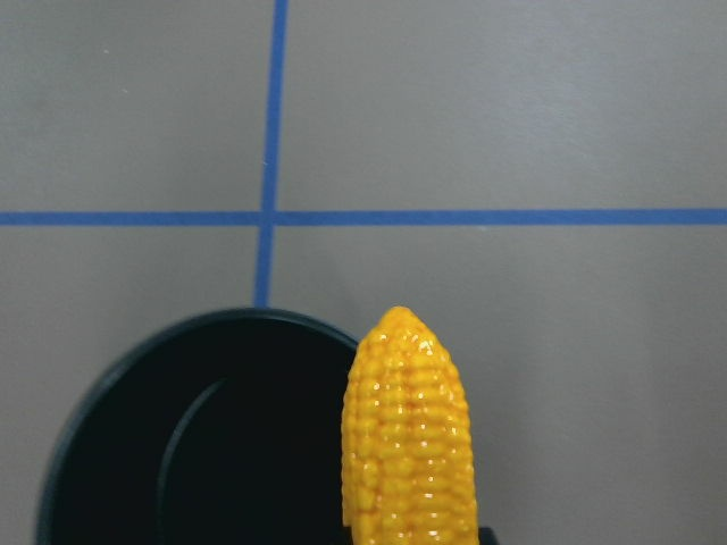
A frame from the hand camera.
Q: Distance of the spot at pixel (198, 466) from the lens? Roughly is fine.
A: 28 centimeters
Q: Distance of the spot at pixel (21, 496) from the lens? Roughly is fine.
A: 30 centimeters
Q: Distance of the spot at pixel (161, 66) from the lens? Roughly is fine.
A: 38 centimeters
Q: Distance of the spot at pixel (612, 95) from the lens? Roughly is fine.
A: 34 centimeters
Q: Distance of the spot at pixel (140, 232) from the lens? Roughly is fine.
A: 34 centimeters
